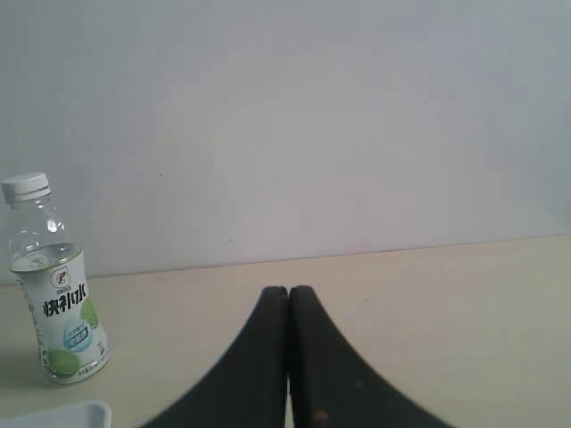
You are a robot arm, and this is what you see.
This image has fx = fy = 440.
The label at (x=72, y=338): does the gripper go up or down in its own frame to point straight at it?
Down.

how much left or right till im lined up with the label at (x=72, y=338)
22.1 centimetres left.

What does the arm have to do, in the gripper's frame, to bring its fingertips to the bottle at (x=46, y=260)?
23.3 centimetres left, 13.8 centimetres down and 29.2 centimetres forward.

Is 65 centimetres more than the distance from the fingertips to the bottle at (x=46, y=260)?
Yep.

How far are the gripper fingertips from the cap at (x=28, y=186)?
Around 38.9 centimetres.

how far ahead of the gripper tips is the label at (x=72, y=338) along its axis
Around 28.8 centimetres.

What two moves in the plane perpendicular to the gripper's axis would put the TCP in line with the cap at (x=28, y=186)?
24.0 centimetres left and 6.3 centimetres down.

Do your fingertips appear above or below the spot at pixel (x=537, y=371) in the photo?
Above.

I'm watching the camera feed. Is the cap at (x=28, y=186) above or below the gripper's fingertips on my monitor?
Above.

